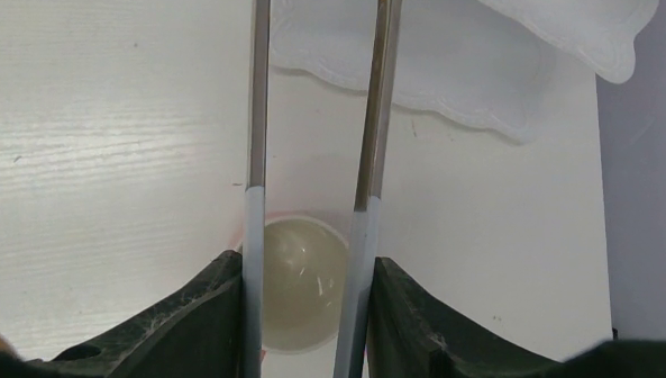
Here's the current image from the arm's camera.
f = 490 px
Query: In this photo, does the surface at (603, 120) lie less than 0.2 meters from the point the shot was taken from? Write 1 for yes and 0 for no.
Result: 0
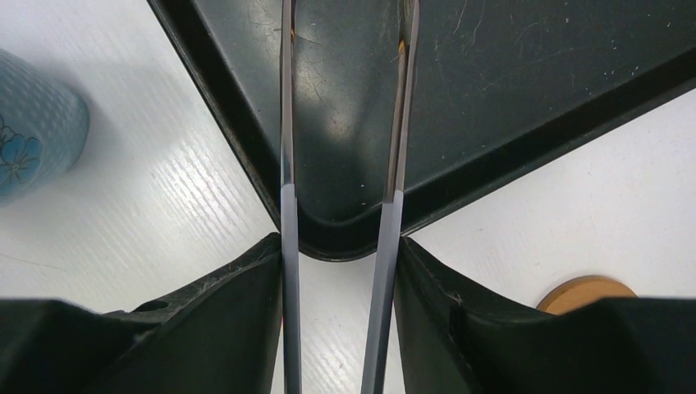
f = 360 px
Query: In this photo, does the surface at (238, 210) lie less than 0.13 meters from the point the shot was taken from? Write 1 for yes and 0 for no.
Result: 0
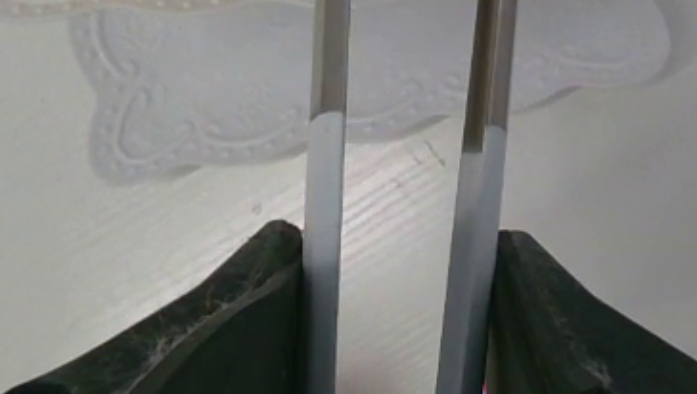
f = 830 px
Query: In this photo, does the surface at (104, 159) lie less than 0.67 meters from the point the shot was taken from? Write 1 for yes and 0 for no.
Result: 1
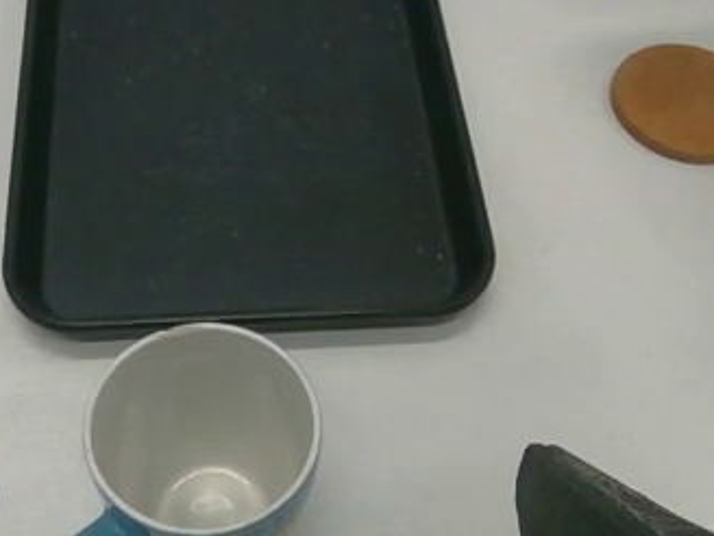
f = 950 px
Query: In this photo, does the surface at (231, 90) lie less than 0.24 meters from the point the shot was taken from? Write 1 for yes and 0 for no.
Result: 0
